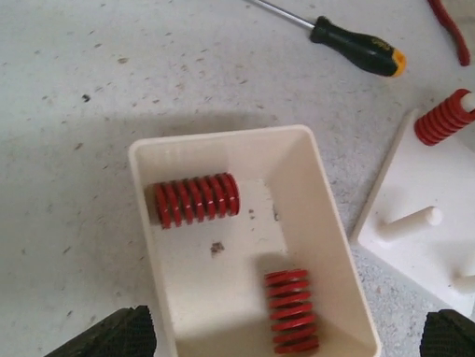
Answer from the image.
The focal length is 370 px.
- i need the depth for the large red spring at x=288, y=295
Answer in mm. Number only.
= 246
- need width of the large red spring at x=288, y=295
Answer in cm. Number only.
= 2.7
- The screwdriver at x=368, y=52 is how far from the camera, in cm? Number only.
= 34.3
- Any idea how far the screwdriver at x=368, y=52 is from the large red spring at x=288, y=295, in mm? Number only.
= 238
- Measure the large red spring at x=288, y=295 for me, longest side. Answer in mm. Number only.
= 51
